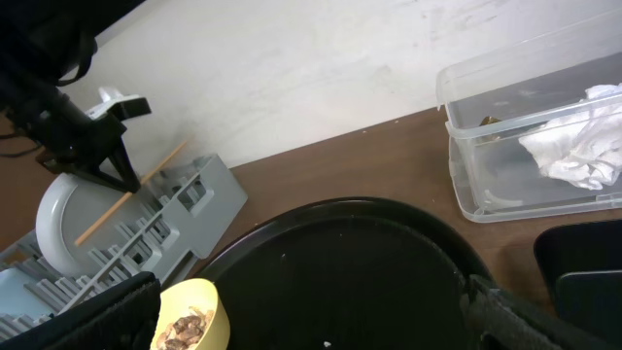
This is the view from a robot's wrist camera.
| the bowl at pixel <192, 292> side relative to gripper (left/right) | left |
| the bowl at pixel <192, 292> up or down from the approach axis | down |
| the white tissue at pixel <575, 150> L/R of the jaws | right |
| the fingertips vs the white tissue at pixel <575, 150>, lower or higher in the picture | lower |
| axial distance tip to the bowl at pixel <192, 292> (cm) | 18.7 |
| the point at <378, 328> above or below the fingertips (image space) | below |
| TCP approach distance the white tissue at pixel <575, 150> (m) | 0.177 |
